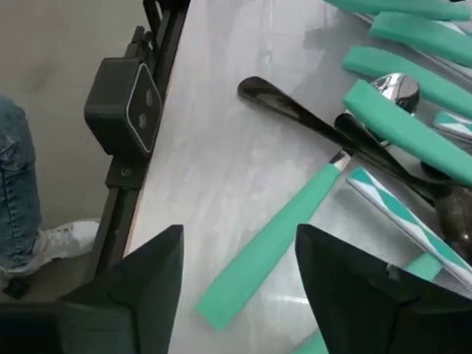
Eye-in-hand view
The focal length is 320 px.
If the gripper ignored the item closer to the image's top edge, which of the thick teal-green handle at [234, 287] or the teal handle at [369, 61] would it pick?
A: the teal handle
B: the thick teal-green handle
B
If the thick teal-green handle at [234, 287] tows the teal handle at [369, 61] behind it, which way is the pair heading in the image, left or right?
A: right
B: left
B
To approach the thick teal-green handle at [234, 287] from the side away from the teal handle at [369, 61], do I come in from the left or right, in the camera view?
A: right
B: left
B
